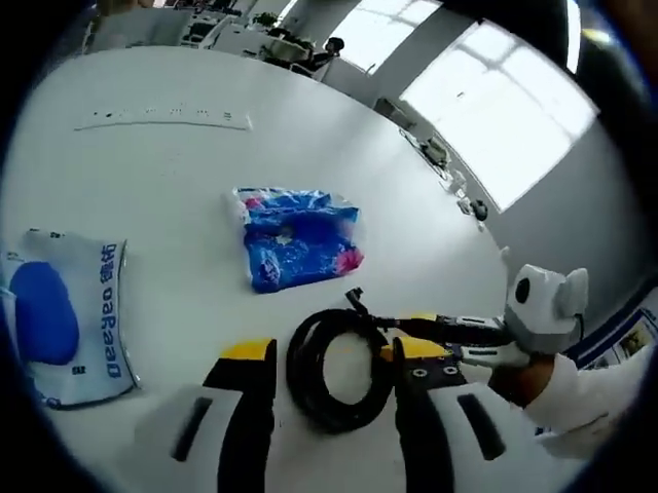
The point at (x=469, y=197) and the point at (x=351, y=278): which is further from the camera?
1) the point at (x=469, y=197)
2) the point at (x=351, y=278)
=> 1)
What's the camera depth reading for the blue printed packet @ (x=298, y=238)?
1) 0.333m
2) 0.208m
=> 2)
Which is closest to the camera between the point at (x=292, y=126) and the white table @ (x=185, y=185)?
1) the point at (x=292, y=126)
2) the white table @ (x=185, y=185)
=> 2)
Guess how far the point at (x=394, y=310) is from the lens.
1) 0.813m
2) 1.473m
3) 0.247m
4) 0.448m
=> 3)
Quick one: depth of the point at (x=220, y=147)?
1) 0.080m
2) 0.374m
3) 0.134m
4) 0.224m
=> 4)
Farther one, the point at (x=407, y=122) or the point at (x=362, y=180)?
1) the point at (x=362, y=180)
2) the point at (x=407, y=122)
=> 2)
